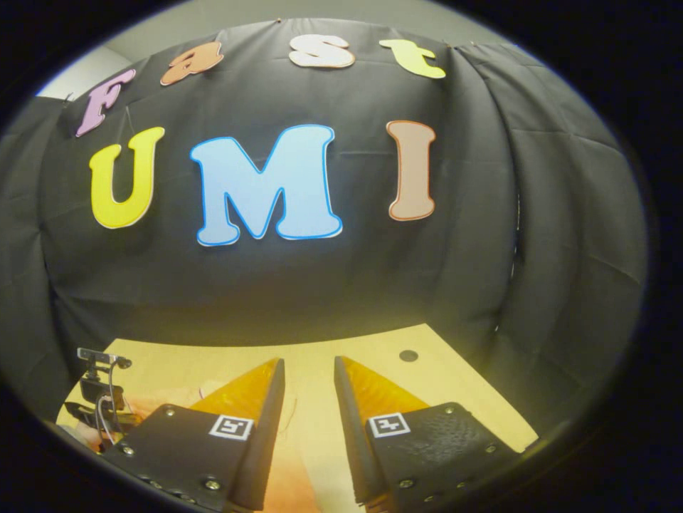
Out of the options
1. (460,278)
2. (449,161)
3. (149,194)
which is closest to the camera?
(149,194)

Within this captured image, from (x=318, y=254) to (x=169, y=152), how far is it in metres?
0.536

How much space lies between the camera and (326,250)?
0.568m

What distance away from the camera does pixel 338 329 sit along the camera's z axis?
63.8 cm

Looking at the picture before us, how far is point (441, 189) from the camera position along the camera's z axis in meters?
0.602

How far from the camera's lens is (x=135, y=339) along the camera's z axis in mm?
482

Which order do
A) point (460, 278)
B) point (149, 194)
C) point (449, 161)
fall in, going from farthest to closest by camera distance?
point (460, 278) → point (449, 161) → point (149, 194)

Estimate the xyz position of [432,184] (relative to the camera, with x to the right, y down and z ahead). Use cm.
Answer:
(26.7, -23.1, 59.2)

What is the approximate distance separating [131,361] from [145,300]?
235mm

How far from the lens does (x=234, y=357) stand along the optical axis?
0.537 metres

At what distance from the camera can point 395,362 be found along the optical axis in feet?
1.782

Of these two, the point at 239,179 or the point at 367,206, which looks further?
the point at 367,206

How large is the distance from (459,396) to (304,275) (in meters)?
0.527

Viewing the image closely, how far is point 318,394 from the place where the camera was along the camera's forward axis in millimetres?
435

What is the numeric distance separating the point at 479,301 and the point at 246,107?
0.948 meters

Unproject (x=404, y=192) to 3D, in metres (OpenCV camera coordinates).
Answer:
(0.173, -0.194, 0.573)

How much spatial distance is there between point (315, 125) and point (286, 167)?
0.158m

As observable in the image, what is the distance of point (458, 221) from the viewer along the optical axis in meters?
0.623

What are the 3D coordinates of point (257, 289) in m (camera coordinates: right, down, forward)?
(-0.215, 0.098, 0.554)

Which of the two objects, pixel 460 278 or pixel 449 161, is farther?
pixel 460 278

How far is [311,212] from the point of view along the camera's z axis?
52.8 centimetres

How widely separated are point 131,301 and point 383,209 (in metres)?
0.808

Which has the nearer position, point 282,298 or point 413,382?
point 413,382
